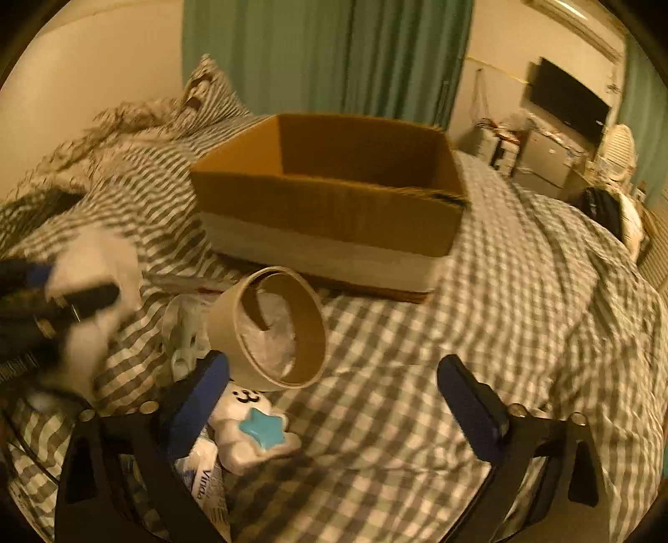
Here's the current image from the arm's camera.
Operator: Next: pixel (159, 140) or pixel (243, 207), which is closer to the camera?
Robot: Pixel (243, 207)
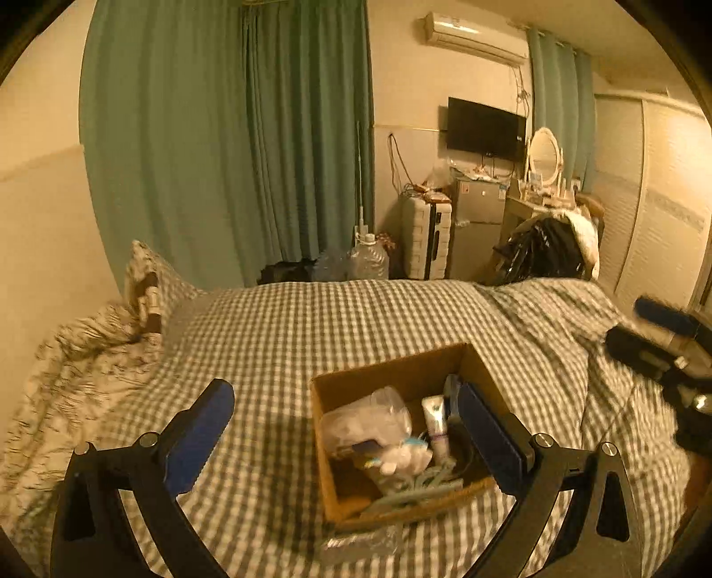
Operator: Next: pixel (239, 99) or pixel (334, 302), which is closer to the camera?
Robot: Pixel (334, 302)
